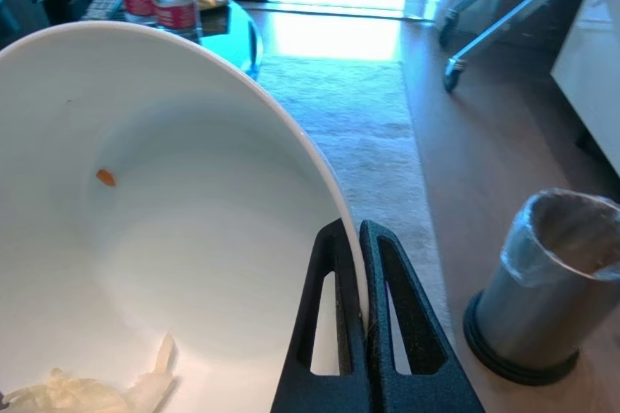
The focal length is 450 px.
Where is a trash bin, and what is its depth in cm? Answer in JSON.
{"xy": [561, 283], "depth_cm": 67.2}
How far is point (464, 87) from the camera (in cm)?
163.0
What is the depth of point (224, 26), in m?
0.830
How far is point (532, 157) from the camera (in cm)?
137.3
